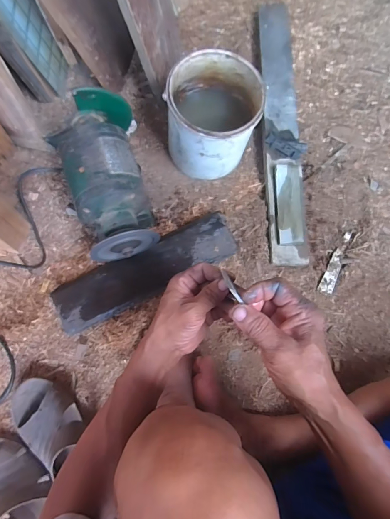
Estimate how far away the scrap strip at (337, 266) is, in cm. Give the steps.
Opposite edges: (349, 231), (323, 294)
Actual span ≈ 14.8 cm
Span in the image = √((349 − 323)² + (294 − 231)²) = 68 px
Focal length ≈ 320 px
Distance = focal length × actual span ÷ span in the image = 320 × 14.8 ÷ 68 = 69.6 cm
